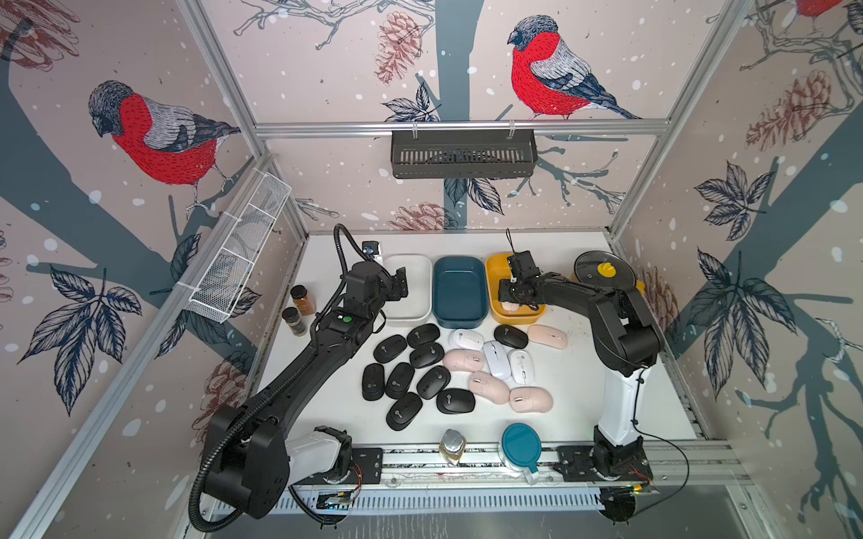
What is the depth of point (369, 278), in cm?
61.5
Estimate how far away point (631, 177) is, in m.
1.098
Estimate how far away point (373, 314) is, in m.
0.653
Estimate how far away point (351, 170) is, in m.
1.090
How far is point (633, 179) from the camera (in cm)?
110.3
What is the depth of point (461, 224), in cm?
125.8
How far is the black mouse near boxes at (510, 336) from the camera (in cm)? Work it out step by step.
Edge pixels: (493, 329), (527, 344)
Real size ≈ 10.6 cm
Apparent size = √((527 − 493)² + (344 − 329)²) = 37 px
Focal length ≈ 330 px
Distance from the camera = focal length × real size ÷ apparent size = 330 × 10.6 ÷ 37 = 94.5 cm
